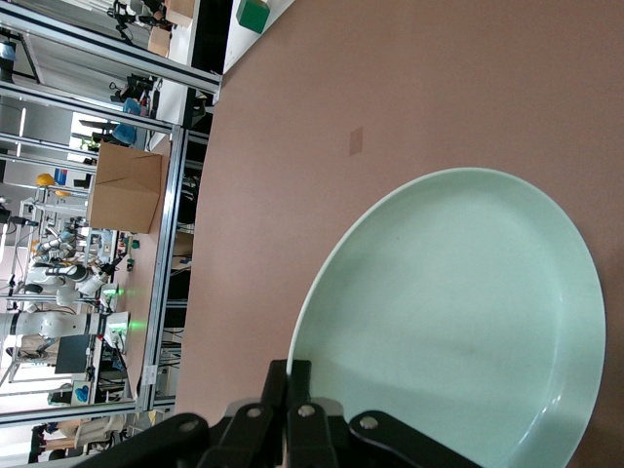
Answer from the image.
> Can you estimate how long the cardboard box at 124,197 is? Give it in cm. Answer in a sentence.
It measures roughly 37.2 centimetres.
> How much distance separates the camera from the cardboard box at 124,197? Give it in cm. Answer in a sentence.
I'd estimate 161.8 centimetres.
